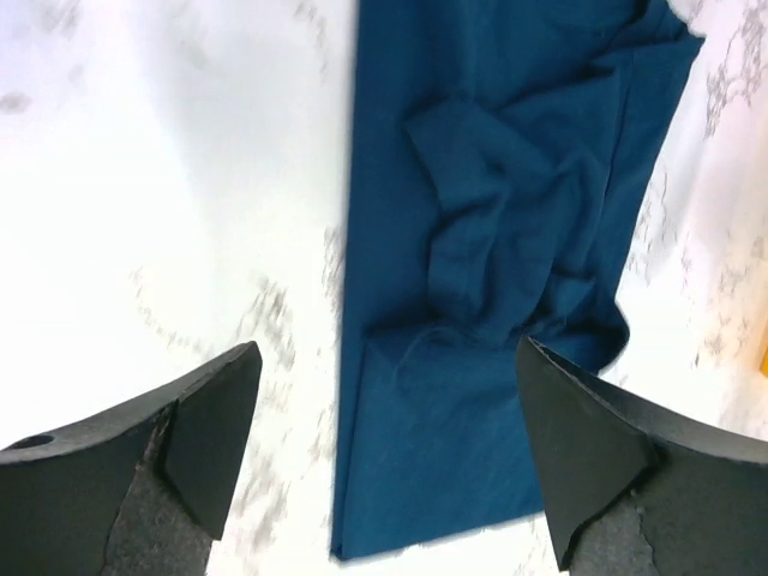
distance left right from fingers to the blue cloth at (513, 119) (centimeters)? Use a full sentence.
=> With respect to the gripper tips, the lateral displacement of the blue cloth at (513, 119) is 7.2 centimeters right.
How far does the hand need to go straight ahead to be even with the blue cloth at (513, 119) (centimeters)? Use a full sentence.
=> Looking down the gripper's axis, the fingertips are behind the blue cloth at (513, 119) by 16.5 centimeters.
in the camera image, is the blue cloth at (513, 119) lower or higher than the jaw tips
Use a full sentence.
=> In the camera image, the blue cloth at (513, 119) appears higher than the jaw tips.
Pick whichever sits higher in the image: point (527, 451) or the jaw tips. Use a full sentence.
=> The jaw tips are higher in the image.
